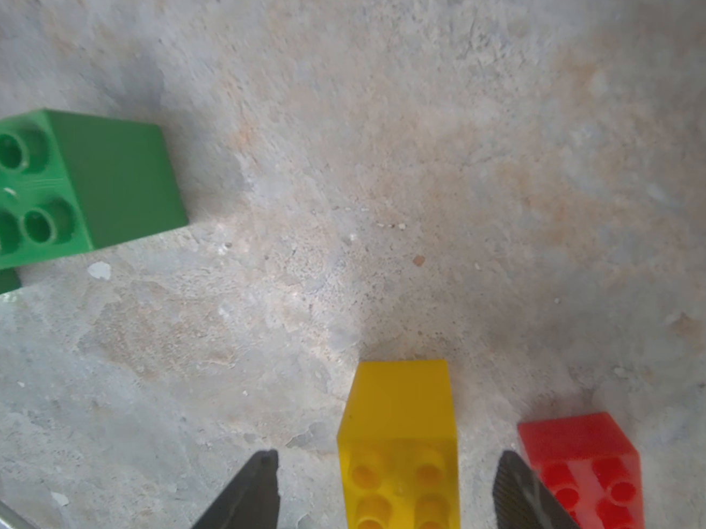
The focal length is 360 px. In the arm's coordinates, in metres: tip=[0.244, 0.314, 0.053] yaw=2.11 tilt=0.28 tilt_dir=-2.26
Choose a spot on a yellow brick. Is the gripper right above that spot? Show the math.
Yellow brick: at (398, 449)
Spot straight below the gripper: (386, 464)
Offset right in the picture ~ 0.004 m
Offset up in the picture ~ 0.006 m
Picture right, in the arm's axes = (cos(yaw), sin(yaw)) = (cos(2.11), sin(2.11)) = (-0.513, 0.858)
Picture up, in the arm's axes = (-sin(yaw), cos(yaw)) = (-0.858, -0.513)
Move = offset right * picture right + offset up * picture up = 0.004 * (-0.513, 0.858) + 0.006 * (-0.858, -0.513) = (-0.007, 0.000) m
Target = tip + move = (0.244, 0.314) + (-0.007, 0.000) = (0.237, 0.314) m
Distance to move = sqrt((-0.007)**2 + 0.000**2) = 0.007 m
Lined up (within 0.02 m)? 0.007 < 0.02, so yes
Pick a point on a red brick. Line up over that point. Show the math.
Red brick: at (585, 476)
Spot straight below the gripper: (386, 464)
Offset right in the picture ~ 0.061 m
Offset up in the picture ~ -0.017 m
Picture right, in the arm's axes = (cos(yaw), sin(yaw)) = (cos(2.11), sin(2.11)) = (-0.513, 0.858)
Picture up, in the arm's axes = (-sin(yaw), cos(yaw)) = (-0.858, -0.513)
Move = offset right * picture right + offset up * picture up = 0.061 * (-0.513, 0.858) + (-0.017) * (-0.858, -0.513) = (-0.017, 0.061) m
Target = tip + move = (0.244, 0.314) + (-0.017, 0.061) = (0.227, 0.375) m
Distance to move = sqrt((-0.017)**2 + 0.061**2) = 0.063 m
Lined up already (within 0.02 m)? 0.063 >= 0.02, so no
